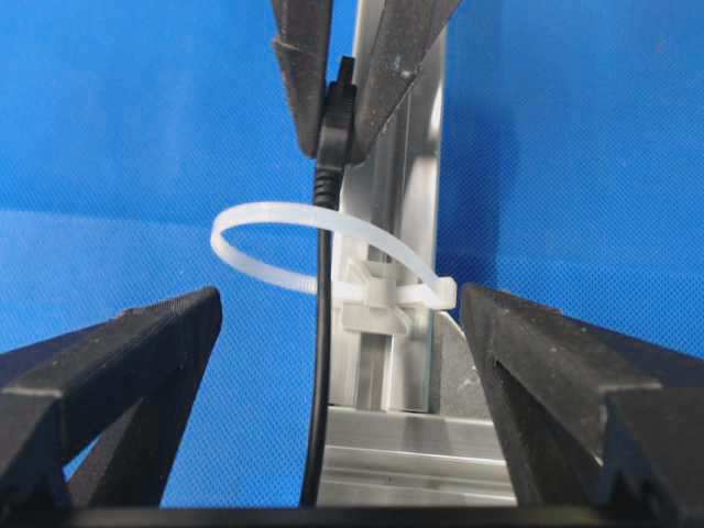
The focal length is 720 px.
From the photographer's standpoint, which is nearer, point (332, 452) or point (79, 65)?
point (332, 452)

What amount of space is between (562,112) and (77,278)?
0.175 meters

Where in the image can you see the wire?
(321,386)

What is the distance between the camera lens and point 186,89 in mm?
260

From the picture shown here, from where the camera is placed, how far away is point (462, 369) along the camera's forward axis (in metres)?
0.195

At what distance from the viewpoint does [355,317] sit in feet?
0.633

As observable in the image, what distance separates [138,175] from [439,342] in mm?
122

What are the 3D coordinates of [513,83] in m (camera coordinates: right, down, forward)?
(0.060, -0.069, 0.258)

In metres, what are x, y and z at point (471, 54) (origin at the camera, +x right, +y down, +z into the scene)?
(0.046, -0.081, 0.263)

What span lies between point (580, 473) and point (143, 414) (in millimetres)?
73

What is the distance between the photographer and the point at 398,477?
0.183 m

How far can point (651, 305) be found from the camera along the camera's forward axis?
22.5cm

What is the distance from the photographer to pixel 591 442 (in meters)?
0.090

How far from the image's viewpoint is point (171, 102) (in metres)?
0.258

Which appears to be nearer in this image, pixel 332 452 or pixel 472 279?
pixel 332 452

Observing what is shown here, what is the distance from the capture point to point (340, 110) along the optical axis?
176 mm

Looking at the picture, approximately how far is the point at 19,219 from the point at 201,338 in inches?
5.13
